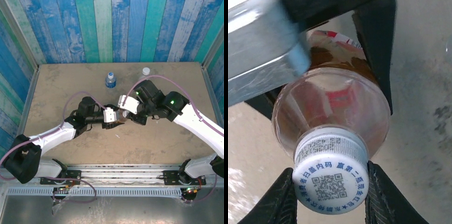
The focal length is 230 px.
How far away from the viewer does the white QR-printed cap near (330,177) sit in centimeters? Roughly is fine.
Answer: Around 9 cm
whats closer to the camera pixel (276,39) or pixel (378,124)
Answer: Pixel (276,39)
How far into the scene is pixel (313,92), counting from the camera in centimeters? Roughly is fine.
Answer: Around 12 cm
